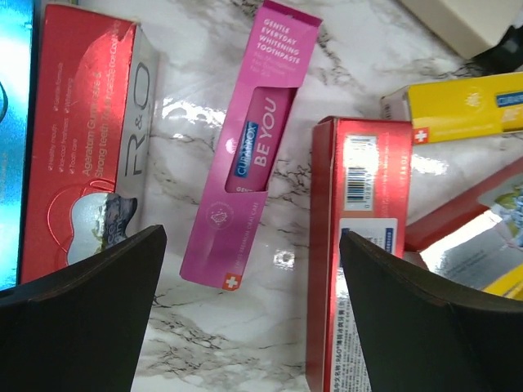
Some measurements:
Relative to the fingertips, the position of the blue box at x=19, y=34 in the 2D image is higher.
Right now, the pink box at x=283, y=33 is 11.5 cm from the gripper tips.
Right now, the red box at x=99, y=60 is 11.0 cm from the gripper tips.
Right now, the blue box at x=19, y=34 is 14.0 cm from the gripper tips.
